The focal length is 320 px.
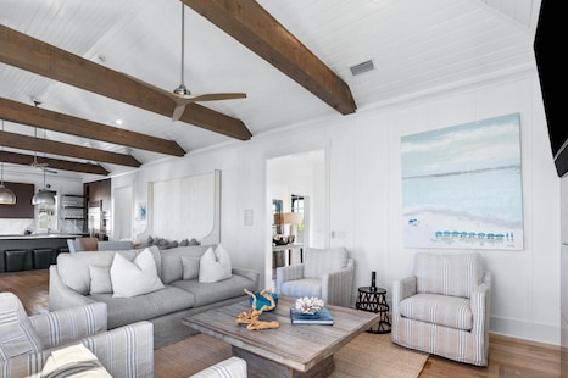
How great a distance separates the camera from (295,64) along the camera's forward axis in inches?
136

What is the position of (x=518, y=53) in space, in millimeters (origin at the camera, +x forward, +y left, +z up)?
(3473, -2293, 1316)

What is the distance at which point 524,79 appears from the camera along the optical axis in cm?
358

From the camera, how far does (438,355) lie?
2842mm

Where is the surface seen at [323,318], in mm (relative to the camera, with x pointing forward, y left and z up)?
(2467, -301, -1024)

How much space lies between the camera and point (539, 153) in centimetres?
344

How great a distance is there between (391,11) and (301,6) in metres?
0.86

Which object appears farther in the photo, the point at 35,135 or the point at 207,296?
the point at 35,135

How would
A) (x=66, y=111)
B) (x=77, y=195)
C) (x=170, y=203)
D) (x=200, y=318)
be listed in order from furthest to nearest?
(x=77, y=195) → (x=170, y=203) → (x=66, y=111) → (x=200, y=318)

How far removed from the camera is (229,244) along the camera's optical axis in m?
6.15

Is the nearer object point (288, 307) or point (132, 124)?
point (288, 307)

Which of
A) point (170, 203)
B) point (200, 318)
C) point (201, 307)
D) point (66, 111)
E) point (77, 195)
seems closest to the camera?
point (200, 318)

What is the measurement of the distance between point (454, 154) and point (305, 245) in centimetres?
445

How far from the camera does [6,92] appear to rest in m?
4.97

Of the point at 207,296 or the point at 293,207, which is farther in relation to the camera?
the point at 293,207

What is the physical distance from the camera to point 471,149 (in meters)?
3.77

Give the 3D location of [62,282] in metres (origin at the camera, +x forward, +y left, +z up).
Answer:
(2.88, 2.13, -0.90)

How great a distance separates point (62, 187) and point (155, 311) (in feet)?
31.8

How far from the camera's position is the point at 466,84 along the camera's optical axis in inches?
152

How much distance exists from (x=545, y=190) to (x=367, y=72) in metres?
2.24

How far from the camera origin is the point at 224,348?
2914mm

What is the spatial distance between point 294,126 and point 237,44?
5.42ft

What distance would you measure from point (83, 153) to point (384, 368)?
25.2 ft
